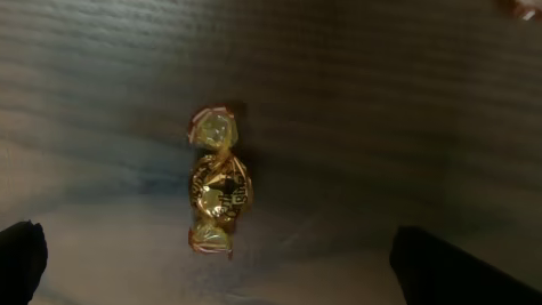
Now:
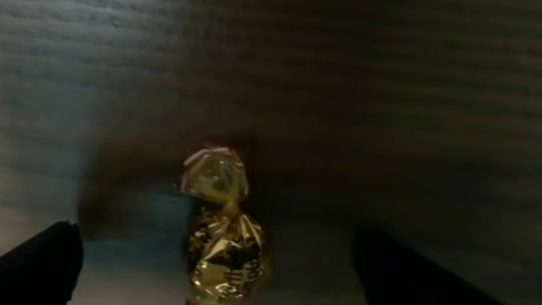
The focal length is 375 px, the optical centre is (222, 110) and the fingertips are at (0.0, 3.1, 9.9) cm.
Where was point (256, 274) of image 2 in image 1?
[241, 199]
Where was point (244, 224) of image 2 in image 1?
[234, 163]
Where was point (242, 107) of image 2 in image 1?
[236, 79]
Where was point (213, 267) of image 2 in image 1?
[212, 191]
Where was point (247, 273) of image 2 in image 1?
[235, 197]
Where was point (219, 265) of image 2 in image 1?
[216, 190]
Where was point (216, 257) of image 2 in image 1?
[213, 185]
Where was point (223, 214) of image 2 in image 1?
[219, 156]
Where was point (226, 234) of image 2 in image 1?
[221, 169]
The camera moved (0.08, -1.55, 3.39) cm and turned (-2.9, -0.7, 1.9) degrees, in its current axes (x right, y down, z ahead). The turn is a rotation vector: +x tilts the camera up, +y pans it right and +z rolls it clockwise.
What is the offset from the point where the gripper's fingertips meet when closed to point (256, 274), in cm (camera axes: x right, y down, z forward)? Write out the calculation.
In image 1: (241, 199)
Lens distortion: small
Corrected for the turn = (241, 199) rotated by (2.9, 0.7, -1.9) degrees = (248, 178)
Disparity in y = 178 - 274 = -96 px
Pixels from centre = 178 - 110 = 68 px
Depth = (focal length · move down - pixels from centre · move ahead) / disparity = (375 · (-1.55) - 68 · 3.39) / (-96) = (-581.25 - 230.52) / (-96) = -811.77 / (-96) = 8.5 cm
Right of the camera = (x - centre x) · depth / focal length = (256 - 222) · 8.5 / 375 = 0.8 cm
Down from the camera = (y - centre y) · depth / focal length = (274 - 110) · 8.5 / 375 = 3.7 cm
From the fingertips = (right, down, depth) - fingertips = (0.8, 3.7, 8.5) - (0.0, 3.1, 9.9) = (0.8, 0.6, -1.4) cm
Between the fingers? yes
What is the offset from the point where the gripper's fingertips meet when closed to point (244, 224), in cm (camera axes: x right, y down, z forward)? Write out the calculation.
In image 1: (234, 163)
Lens distortion: small
Corrected for the turn = (234, 163) rotated by (2.9, 0.7, -1.9) degrees = (240, 143)
Disparity in y = 143 - 224 = -81 px
Pixels from centre = 143 - 110 = 33 px
Depth = (focal length · move down - pixels from centre · move ahead) / disparity = (375 · (-1.55) - 33 · 3.39) / (-81) = (-581.25 - 111.87) / (-81) = -693.12 / (-81) = 8.6 cm
Right of the camera = (x - centre x) · depth / focal length = (244 - 222) · 8.6 / 375 = 0.5 cm
Down from the camera = (y - centre y) · depth / focal length = (224 - 110) · 8.6 / 375 = 2.6 cm
From the fingertips = (right, down, depth) - fingertips = (0.5, 2.6, 8.6) - (0.0, 3.1, 9.9) = (0.5, -0.5, -1.3) cm
Between the fingers? maybe
